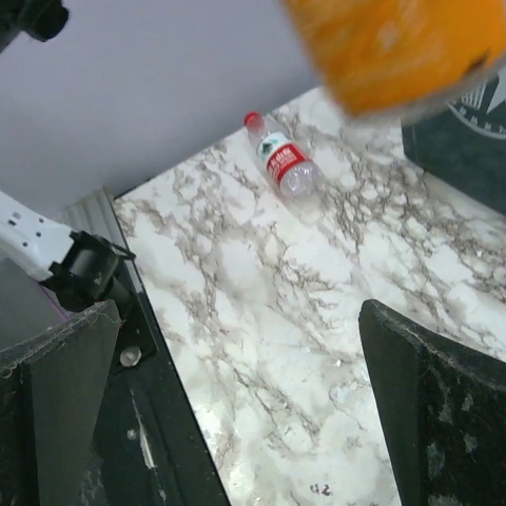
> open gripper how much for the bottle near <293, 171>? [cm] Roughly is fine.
6
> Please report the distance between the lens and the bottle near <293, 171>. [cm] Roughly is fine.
60
